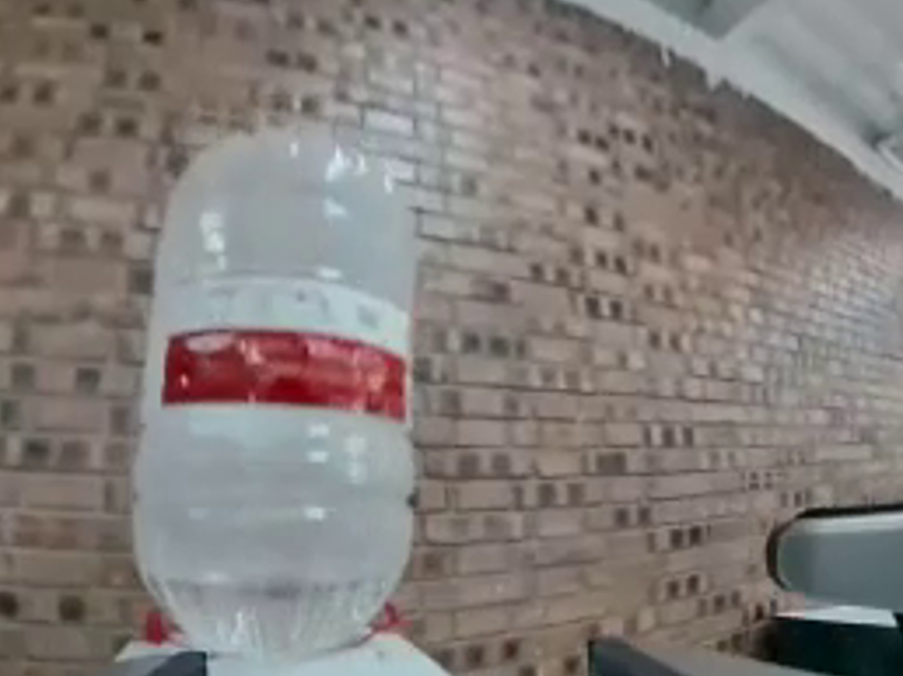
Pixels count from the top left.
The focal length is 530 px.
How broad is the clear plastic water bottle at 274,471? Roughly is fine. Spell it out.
twenty-one centimetres
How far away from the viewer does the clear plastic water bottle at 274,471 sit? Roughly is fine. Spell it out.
thirty-six centimetres
